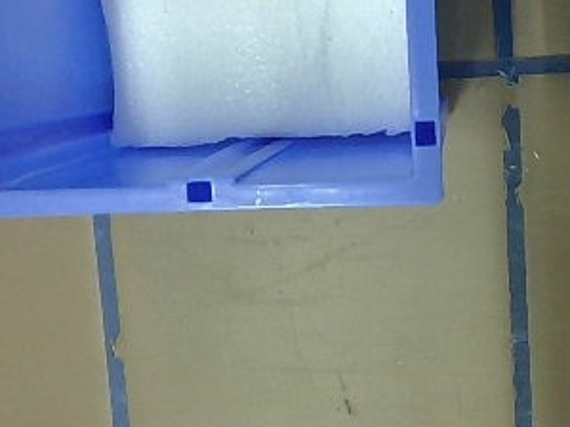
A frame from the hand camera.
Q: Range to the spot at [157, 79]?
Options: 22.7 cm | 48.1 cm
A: 48.1 cm
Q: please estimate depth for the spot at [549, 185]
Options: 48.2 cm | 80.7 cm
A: 48.2 cm
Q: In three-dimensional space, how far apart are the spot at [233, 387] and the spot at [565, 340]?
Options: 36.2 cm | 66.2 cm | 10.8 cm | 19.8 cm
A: 19.8 cm
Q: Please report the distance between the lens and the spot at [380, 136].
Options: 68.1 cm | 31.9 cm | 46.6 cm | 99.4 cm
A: 46.6 cm
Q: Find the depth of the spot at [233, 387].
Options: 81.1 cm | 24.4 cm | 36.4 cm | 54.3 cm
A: 54.3 cm
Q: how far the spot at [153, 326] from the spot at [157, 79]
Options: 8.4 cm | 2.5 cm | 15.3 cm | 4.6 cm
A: 15.3 cm
